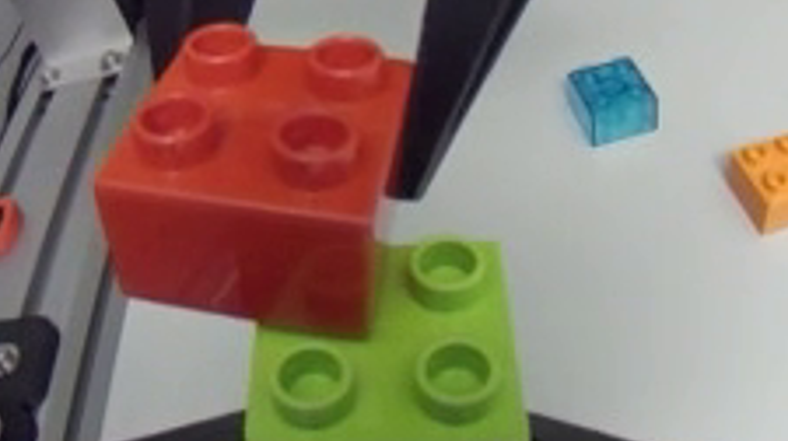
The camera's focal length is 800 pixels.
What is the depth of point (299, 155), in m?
0.09
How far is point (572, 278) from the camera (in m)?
0.30
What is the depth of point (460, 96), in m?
0.10
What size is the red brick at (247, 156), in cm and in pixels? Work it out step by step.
Physical size ≈ 3.5 cm
Opposite edges: (218, 314), (268, 46)
Size in the image = sqrt((268 - 218)^2 + (314 - 46)^2) = 273 px
